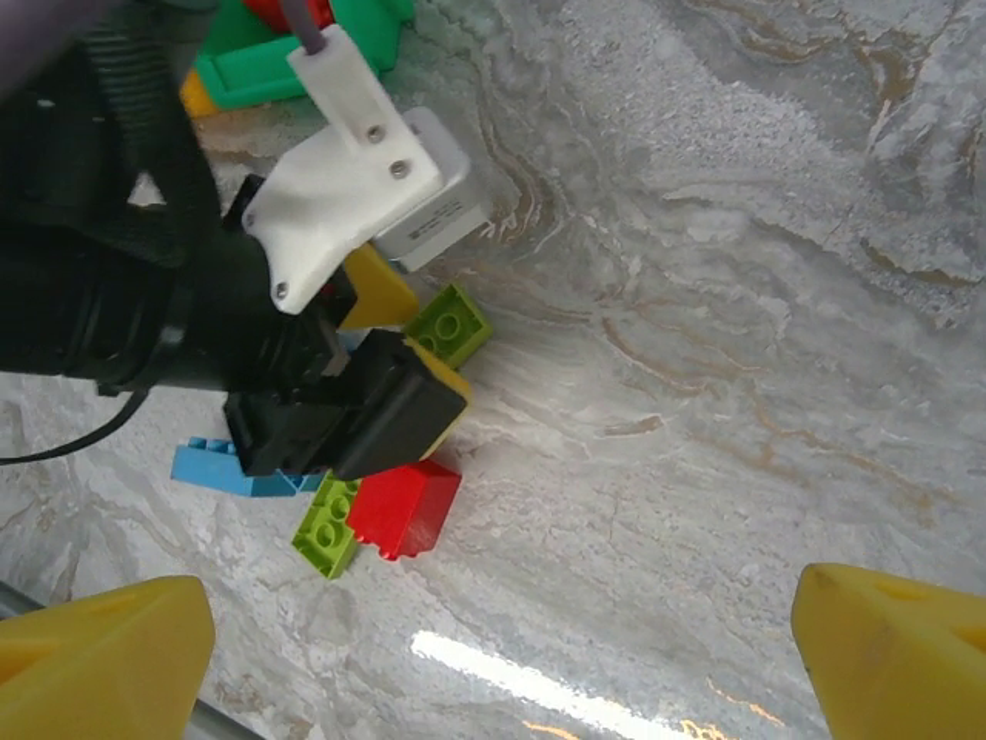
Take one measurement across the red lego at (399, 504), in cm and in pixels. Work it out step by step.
Physical size ≈ 4.2 cm
Edge pixels: (359, 488), (442, 523)
Size in the image = √((442 − 359)² + (523 − 488)²) = 90 px
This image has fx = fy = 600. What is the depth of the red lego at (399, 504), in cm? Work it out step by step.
Depth = focal length × physical size / size in the image = 600 × 4.2 / 90 = 28.0 cm
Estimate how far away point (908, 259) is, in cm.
22.1
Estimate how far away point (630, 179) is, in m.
0.28
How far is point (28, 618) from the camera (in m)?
0.08
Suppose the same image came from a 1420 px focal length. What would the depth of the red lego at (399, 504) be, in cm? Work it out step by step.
Depth = focal length × physical size / size in the image = 1420 × 4.2 / 90 = 66.3 cm
